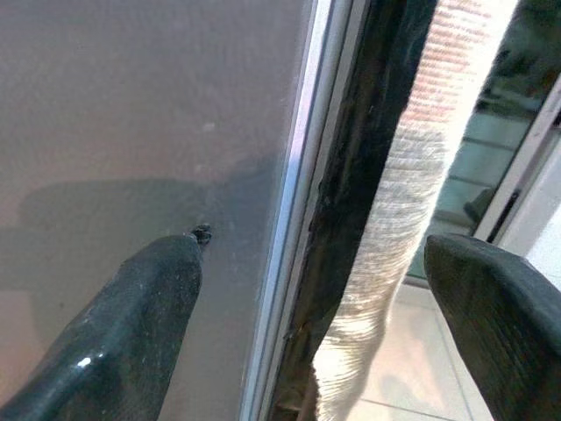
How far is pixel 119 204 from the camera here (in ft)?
0.362

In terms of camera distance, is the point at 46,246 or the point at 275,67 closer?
the point at 275,67

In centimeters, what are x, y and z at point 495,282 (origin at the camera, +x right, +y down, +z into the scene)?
(4.2, 1.4, 7.0)

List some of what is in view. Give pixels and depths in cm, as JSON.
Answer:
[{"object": "cloth", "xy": [395, 220], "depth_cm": 10.1}]

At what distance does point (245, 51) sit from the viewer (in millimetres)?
83

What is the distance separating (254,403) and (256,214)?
0.293 ft

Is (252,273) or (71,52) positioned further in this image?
(252,273)

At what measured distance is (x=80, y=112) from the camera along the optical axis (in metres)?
0.097

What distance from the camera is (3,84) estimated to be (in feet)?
0.312

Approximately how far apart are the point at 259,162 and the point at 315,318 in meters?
0.056

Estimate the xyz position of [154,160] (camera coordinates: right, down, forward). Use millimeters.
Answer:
(-37, -15, 102)

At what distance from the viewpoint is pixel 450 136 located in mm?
93

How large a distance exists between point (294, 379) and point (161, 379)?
7.7 cm

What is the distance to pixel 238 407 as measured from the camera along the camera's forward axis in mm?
161

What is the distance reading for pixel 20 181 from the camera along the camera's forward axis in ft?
0.358

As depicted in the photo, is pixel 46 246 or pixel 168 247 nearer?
pixel 168 247

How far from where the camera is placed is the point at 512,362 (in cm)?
6.5
